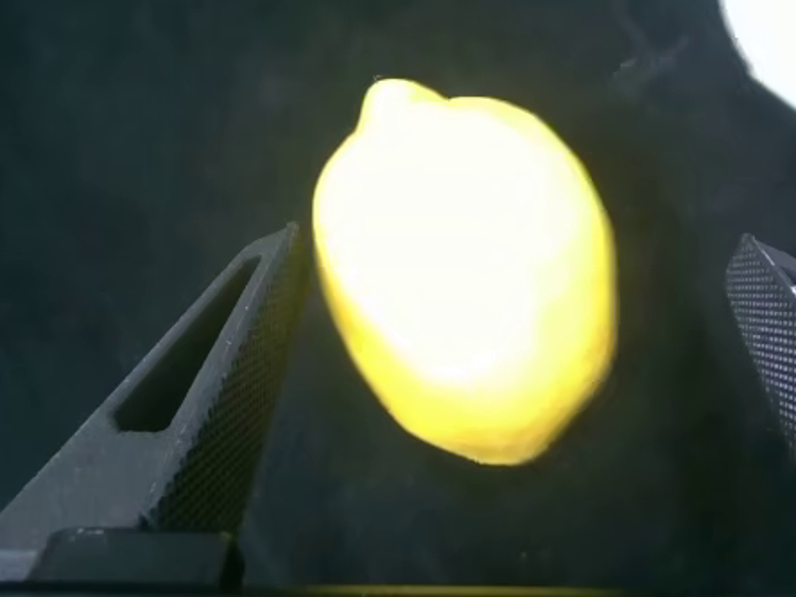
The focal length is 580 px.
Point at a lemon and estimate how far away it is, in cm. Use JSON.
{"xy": [468, 275], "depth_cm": 10.4}
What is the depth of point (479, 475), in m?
0.166
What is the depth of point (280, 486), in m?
0.176
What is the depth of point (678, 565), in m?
0.160
